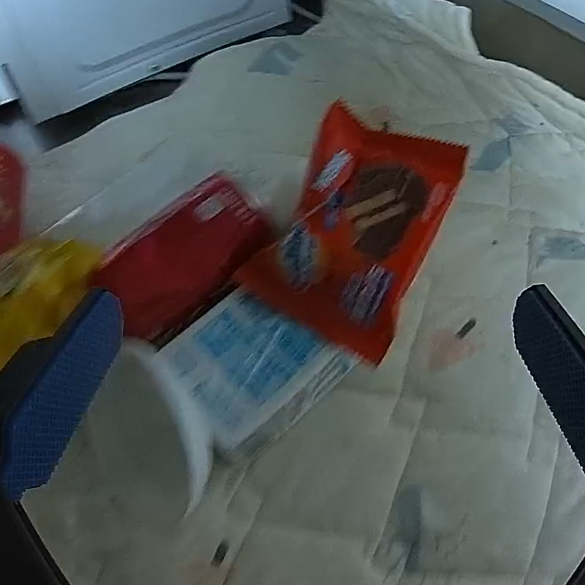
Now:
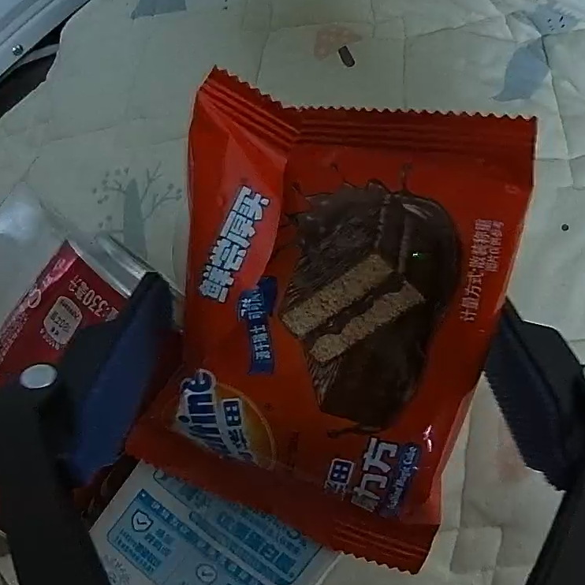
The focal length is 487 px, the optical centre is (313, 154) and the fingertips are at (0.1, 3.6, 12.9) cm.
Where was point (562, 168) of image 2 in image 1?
[503, 212]
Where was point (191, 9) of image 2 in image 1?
[291, 76]
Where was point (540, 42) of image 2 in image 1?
[506, 140]
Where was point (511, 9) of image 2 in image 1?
[491, 116]
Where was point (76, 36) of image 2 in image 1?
[204, 71]
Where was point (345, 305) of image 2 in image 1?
[373, 208]
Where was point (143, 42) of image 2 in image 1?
[254, 88]
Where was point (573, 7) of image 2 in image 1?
[523, 118]
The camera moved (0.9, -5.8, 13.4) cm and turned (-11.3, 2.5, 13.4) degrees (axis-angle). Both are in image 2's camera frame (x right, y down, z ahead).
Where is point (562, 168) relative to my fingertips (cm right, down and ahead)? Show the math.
Same point in image 1: (503, 212)
Lens distortion: large, but it mostly cancels out here
Corrected for the turn = (503, 212) rotated by (11.3, -2.5, -13.4) degrees = (477, 74)
Disparity in y = 74 - 168 = -94 px
Pixels from centre = 74 - 154 = -80 px
Depth = (focal length · move down - pixels from centre · move ahead) / disparity = (487 · (-5.8) - (-80) · 13.4) / (-94) = (-2824.6 - (-1072)) / (-94) = -1752.6 / (-94) = 18.6 cm
Right of the camera ≈ 10.5 cm
Down from the camera ≈ 0.6 cm
Offset = (right, down, depth) - fingertips = (10.5, 0.6, 18.6) - (0.1, 3.6, 12.9) = (10.4, -3.0, 5.7) cm
Would closing now pinch that exact spot? no
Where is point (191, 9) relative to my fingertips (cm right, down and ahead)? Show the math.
Same point in image 1: (291, 76)
Lens distortion: too large to triangulate
Depth ≈ 27.0 cm
Right of the camera ≈ -7.2 cm
Down from the camera ≈ -8.5 cm
Offset = (right, down, depth) - fingertips = (-7.2, -8.5, 27.0) - (0.1, 3.6, 12.9) = (-7.3, -12.1, 14.1) cm
Would closing now pinch that exact spot? no
